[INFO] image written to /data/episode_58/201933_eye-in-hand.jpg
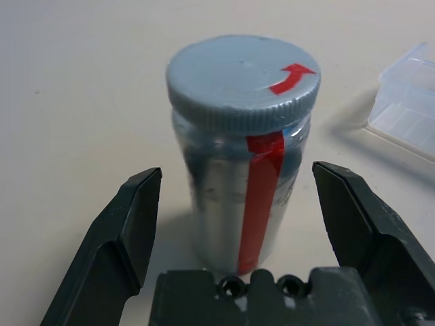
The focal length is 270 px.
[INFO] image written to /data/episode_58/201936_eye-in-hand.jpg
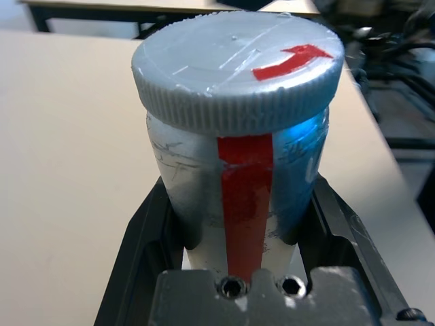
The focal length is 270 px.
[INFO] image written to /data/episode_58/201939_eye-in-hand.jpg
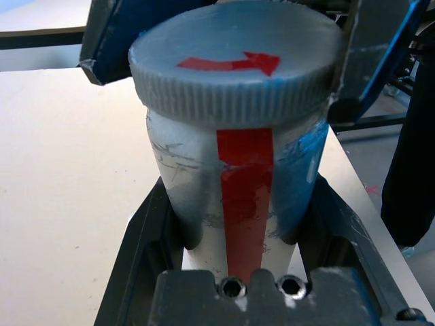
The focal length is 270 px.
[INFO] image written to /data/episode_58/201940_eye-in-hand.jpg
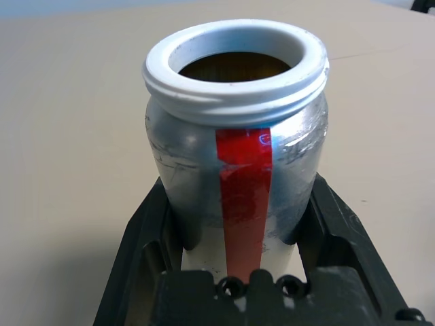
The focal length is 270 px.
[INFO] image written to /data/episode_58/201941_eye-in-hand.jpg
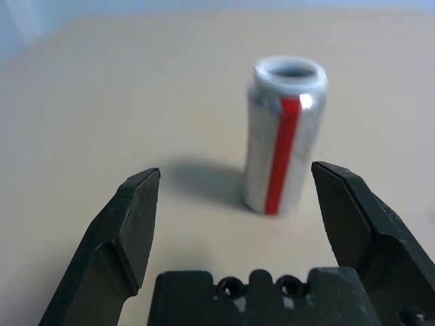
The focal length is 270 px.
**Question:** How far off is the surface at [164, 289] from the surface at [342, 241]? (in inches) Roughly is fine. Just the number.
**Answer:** 3

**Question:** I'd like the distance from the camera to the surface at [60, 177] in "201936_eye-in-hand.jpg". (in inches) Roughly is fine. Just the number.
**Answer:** 11

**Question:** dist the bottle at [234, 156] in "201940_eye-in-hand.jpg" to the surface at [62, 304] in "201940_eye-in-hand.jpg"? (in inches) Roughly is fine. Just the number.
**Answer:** 6

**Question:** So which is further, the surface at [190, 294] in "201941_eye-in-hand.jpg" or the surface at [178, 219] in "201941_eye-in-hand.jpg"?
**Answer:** surface at [178, 219] in "201941_eye-in-hand.jpg"

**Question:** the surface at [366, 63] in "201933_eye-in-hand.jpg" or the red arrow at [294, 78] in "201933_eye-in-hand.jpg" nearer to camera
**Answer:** red arrow at [294, 78] in "201933_eye-in-hand.jpg"

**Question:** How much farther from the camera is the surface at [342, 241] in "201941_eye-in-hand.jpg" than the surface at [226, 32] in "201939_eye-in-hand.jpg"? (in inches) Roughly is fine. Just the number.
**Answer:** 1

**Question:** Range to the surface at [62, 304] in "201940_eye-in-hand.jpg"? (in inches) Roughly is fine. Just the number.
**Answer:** 6

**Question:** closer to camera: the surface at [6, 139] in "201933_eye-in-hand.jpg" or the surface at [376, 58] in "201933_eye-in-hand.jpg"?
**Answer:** surface at [6, 139] in "201933_eye-in-hand.jpg"

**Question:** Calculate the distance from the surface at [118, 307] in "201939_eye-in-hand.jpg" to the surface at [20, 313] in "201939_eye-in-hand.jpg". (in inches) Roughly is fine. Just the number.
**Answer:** 8

